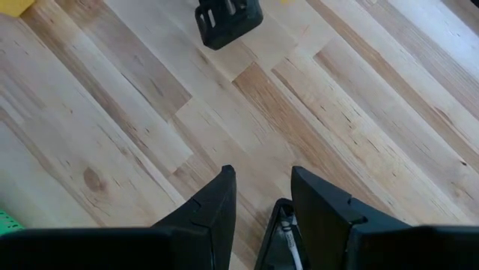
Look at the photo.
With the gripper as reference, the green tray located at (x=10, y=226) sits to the left.
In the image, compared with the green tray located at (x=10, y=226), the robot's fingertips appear higher.
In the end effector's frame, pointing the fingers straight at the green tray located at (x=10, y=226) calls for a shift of 27.4 cm left and 13.5 cm down.
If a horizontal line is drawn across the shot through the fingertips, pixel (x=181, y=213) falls below it.
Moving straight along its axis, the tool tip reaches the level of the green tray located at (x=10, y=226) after 12.2 cm.
